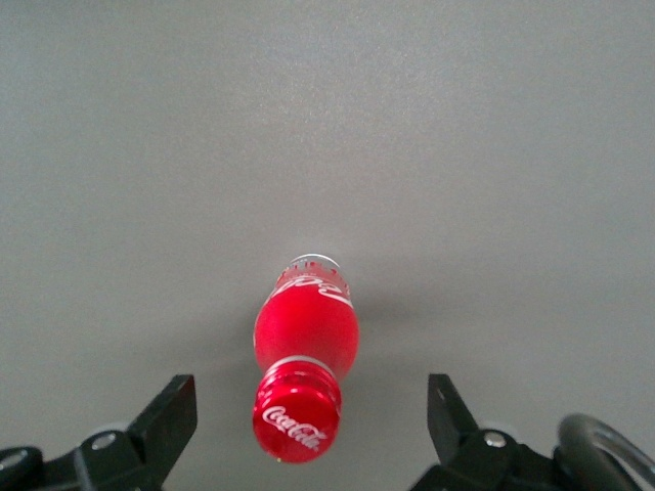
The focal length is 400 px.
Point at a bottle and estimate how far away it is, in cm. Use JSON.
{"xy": [305, 338], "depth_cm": 15.4}
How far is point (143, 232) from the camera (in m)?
0.29
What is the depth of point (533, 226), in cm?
29.5
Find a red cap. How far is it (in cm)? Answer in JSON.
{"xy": [297, 413], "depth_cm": 11.1}
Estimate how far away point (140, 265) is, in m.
0.29
